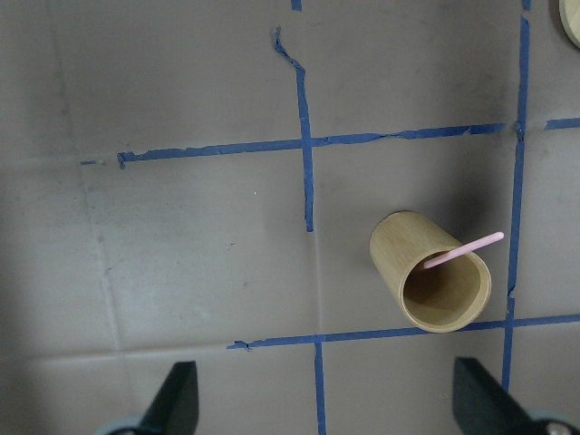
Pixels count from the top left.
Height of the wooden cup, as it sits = 12.6 cm
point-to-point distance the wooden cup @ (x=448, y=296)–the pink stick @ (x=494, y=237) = 8.4 cm
